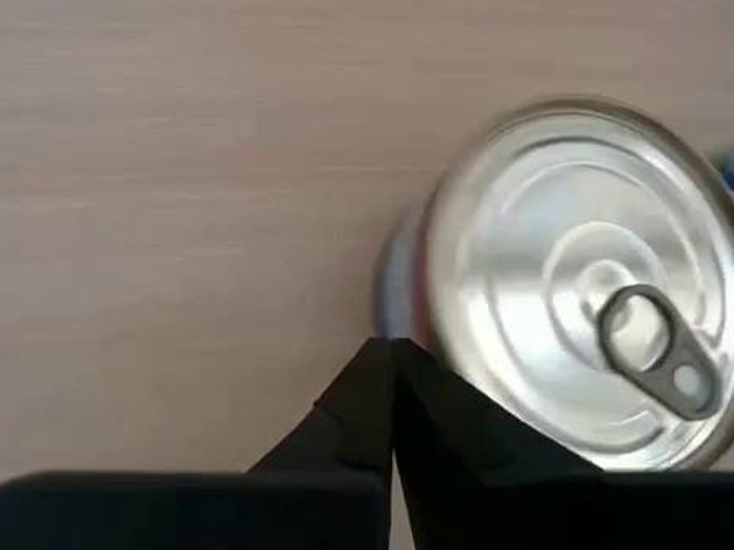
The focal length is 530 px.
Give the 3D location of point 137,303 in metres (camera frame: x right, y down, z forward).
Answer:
(-0.054, 0.007, 0.121)

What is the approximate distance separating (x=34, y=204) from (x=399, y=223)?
91 millimetres

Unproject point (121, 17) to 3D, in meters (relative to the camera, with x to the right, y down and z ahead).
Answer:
(-0.064, -0.067, 0.133)

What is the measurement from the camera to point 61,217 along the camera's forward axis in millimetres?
119

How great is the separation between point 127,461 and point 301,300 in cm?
5.5

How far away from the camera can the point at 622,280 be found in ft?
0.374

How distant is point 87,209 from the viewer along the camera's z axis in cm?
12.1

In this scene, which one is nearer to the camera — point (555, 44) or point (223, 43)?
point (223, 43)

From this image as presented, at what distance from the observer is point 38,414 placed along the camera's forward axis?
0.110m

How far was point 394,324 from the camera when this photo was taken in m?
0.139

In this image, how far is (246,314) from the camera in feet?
0.422

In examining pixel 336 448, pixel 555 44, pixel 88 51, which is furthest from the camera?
pixel 555 44

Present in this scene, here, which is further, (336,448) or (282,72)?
(282,72)

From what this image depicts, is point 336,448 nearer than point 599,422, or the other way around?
point 336,448

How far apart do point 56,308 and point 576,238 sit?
115mm

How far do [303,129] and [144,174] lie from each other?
0.044 meters

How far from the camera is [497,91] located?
6.60 inches

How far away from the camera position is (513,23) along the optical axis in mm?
175

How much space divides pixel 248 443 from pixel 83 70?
10.1 centimetres

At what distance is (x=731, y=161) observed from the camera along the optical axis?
17.2 centimetres

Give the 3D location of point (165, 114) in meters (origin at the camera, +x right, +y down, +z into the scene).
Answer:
(-0.052, -0.041, 0.132)

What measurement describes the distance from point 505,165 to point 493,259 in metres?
0.021

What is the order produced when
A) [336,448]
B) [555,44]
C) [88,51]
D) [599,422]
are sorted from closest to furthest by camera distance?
[336,448], [599,422], [88,51], [555,44]
